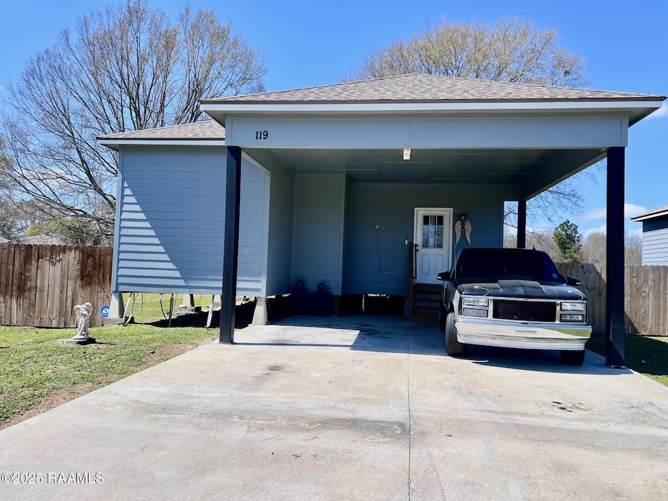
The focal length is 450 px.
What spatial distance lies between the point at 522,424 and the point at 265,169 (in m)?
6.78

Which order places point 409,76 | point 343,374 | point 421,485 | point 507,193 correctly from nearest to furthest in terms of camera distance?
1. point 421,485
2. point 343,374
3. point 409,76
4. point 507,193

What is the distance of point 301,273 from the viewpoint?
37.3 ft

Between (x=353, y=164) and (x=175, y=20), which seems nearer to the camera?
(x=353, y=164)

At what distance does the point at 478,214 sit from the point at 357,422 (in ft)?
29.5

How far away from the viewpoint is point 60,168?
18.5m

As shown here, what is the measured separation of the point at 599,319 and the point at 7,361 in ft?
36.2

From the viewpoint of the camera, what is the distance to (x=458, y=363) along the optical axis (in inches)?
250

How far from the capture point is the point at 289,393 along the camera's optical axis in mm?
4754

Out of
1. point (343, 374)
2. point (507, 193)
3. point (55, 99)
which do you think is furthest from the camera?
point (55, 99)

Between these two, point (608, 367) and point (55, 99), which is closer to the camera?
point (608, 367)

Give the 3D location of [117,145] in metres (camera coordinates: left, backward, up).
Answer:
(4.68, -9.74, 2.28)

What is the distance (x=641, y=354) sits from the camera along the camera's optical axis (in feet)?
25.3

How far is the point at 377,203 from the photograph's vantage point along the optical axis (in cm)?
1223

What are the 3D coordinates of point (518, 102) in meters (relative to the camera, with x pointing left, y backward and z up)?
(-2.57, -6.28, 2.06)

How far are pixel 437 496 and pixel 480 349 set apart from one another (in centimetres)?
520

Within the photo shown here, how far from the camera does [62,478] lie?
2.82 m

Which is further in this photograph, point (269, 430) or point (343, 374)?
point (343, 374)

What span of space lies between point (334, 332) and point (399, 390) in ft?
12.7

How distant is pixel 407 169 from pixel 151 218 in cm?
584

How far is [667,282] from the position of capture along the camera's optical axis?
1002cm

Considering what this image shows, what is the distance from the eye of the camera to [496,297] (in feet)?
19.9

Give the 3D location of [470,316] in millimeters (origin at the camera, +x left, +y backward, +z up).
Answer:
(-1867, -6148, -905)
